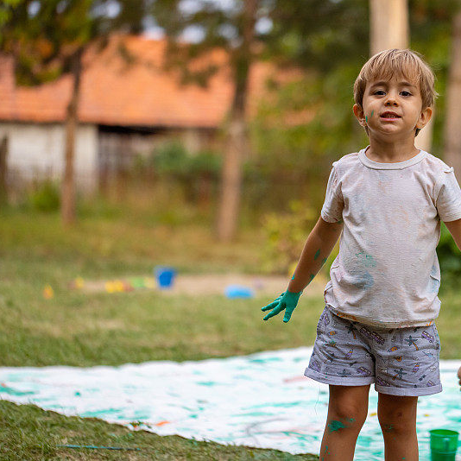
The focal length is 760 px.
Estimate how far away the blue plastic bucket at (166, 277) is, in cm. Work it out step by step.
Edges: (164, 266), (164, 289)
Real span ≈ 24.9 cm
Span in pixels = 289 − 266 = 23 px
Distance from the camera = focal length × real span ÷ span in pixels = 760 × 24.9 ÷ 23 = 822.8 cm
